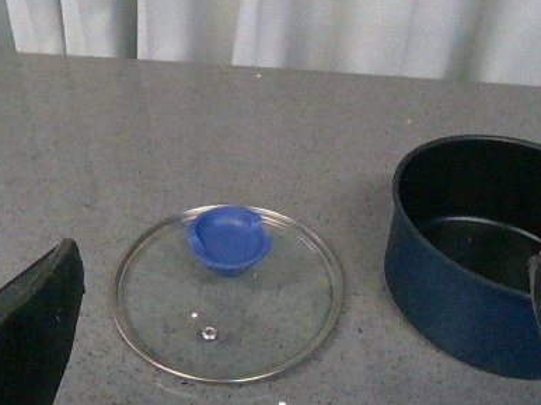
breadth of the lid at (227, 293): 16.8 centimetres.
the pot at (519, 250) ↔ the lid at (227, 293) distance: 23.9 centimetres.
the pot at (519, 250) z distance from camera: 45.0 centimetres.
